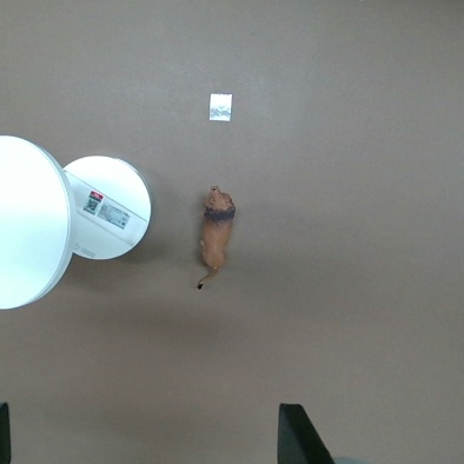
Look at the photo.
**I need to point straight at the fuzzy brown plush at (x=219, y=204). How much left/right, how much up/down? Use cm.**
right by 5.7 centimeters, up by 7.4 centimeters

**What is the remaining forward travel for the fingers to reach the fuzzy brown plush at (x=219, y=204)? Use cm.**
32.0 centimeters

